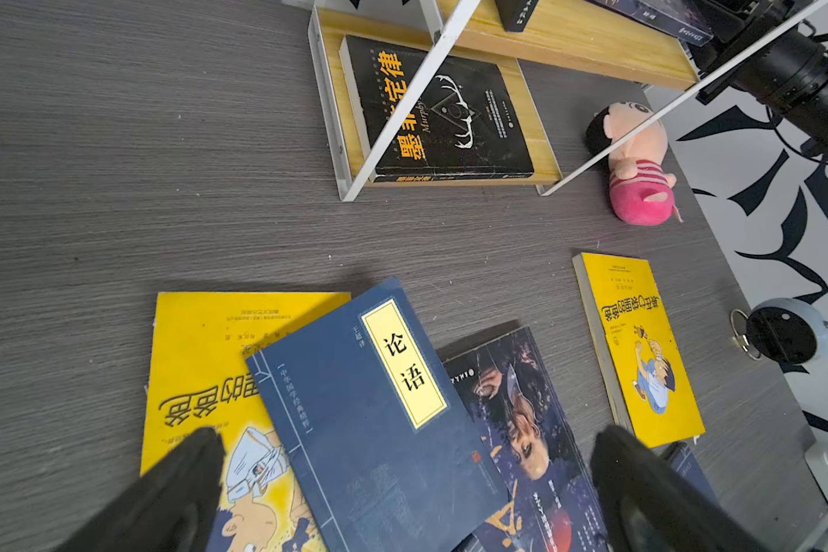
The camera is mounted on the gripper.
**Question:** Would taping a card over the left half of the image leave the yellow book at pixel (196, 366) mostly uncovered?
**Answer:** no

**Question:** Trimming a strip off just one side edge, which side, left or right, would you crop to cut out the navy book at pixel (378, 426) but keep the yellow book at pixel (196, 366)?
**Answer:** right

